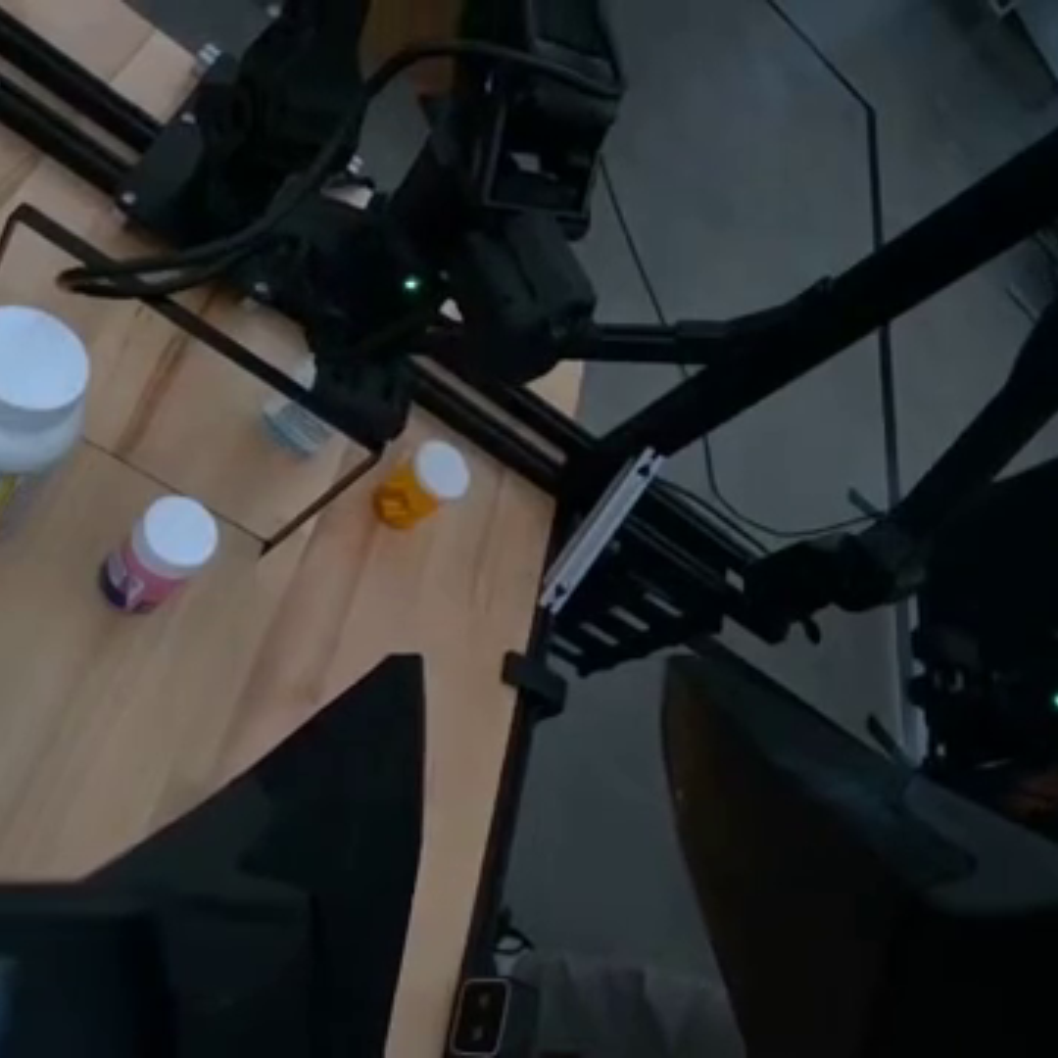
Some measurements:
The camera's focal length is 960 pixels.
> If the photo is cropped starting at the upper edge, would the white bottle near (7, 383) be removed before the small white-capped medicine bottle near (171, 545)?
Yes.
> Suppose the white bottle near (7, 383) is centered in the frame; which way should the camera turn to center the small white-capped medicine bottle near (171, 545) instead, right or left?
Right.
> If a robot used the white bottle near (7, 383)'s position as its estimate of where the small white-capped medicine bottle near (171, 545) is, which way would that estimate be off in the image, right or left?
Left.
